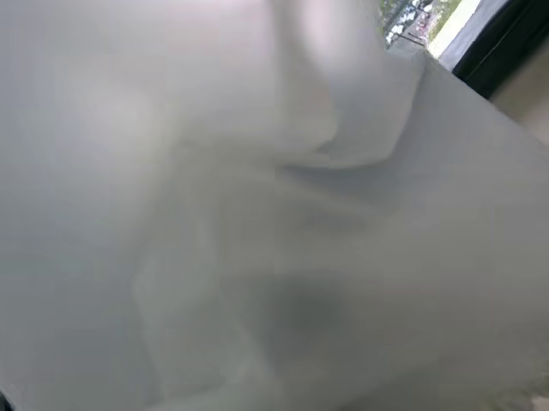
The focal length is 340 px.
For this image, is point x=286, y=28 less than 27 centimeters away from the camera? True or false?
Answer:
true
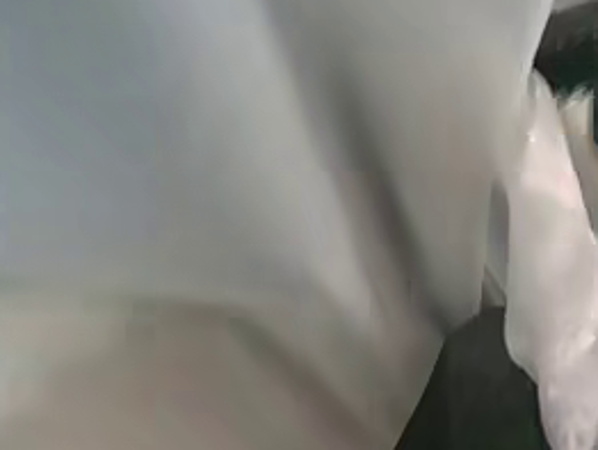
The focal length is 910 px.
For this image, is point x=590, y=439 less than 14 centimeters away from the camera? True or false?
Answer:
true
